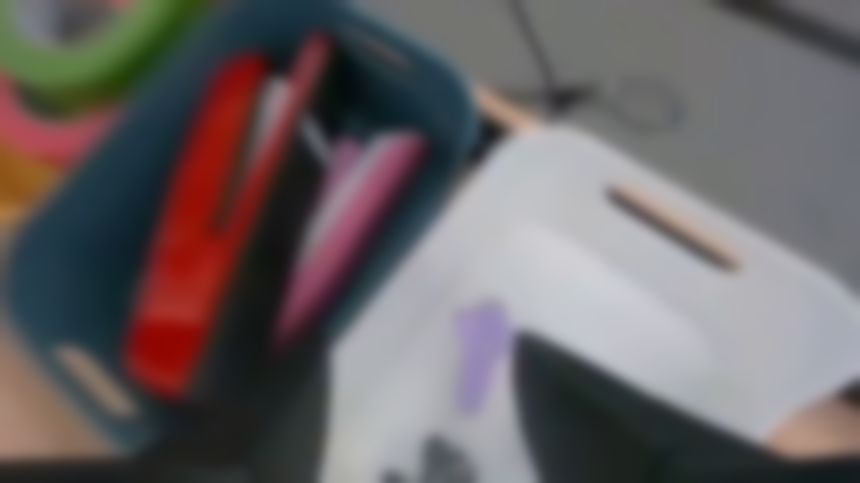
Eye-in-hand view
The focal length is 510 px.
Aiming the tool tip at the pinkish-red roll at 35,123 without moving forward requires 19.9 cm to the left and 3.4 cm up.
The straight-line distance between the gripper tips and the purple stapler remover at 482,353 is 14.8 cm.
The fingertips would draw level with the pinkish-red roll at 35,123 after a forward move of 18.7 cm.
